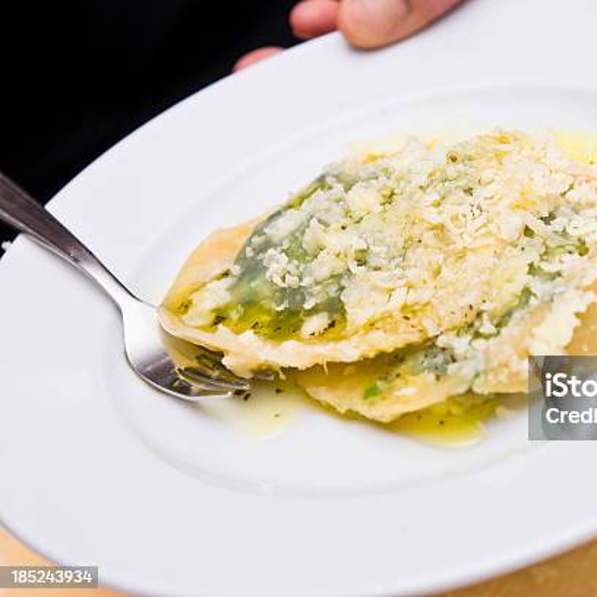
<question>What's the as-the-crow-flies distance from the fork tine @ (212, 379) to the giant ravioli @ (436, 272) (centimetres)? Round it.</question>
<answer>7 cm</answer>
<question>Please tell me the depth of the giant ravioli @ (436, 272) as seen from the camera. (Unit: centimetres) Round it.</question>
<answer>39 cm</answer>
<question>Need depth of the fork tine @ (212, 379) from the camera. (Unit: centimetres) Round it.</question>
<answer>40 cm</answer>
